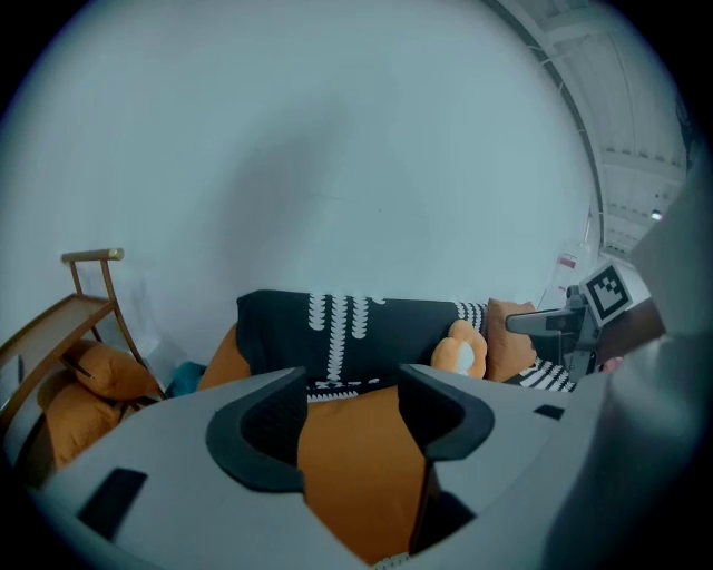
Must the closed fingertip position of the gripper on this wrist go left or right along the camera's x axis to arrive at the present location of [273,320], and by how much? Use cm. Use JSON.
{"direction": "left", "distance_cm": 22.1}

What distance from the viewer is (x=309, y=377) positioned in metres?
0.472

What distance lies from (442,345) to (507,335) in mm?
344

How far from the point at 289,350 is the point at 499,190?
38.81 inches

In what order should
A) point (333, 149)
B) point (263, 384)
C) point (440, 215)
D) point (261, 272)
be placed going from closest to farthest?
point (263, 384)
point (333, 149)
point (261, 272)
point (440, 215)

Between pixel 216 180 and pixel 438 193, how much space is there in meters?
0.634

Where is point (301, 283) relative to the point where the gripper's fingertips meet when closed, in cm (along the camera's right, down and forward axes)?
(-15.6, -6.1, 35.9)

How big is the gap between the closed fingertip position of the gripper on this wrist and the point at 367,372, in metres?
0.488

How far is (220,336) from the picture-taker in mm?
445

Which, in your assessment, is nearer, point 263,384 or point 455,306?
point 263,384

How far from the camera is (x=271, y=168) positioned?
1.113ft

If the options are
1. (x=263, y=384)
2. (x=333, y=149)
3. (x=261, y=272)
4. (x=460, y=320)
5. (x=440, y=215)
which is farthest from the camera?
(x=460, y=320)

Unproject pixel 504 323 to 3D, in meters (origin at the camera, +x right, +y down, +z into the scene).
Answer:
(0.643, 0.160, 0.567)

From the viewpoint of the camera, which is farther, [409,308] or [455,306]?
[455,306]

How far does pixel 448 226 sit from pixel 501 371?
0.644 meters

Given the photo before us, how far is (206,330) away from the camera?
0.435 meters

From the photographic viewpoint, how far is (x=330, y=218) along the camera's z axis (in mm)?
425

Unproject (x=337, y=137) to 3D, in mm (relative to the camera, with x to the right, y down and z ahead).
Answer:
(-41, -379, 345)

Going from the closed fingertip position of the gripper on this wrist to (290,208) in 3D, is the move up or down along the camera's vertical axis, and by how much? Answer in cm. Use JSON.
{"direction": "up", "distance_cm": 25.0}

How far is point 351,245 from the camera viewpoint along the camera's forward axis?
1.530ft

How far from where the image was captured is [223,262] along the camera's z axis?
39.1 centimetres

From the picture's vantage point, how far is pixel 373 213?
1.465ft

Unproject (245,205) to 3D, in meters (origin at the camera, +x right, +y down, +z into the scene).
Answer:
(-0.269, -0.203, 0.356)

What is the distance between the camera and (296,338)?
0.443m

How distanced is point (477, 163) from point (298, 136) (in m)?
0.609

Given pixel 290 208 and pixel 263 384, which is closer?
pixel 263 384

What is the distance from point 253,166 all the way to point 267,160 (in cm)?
3.8
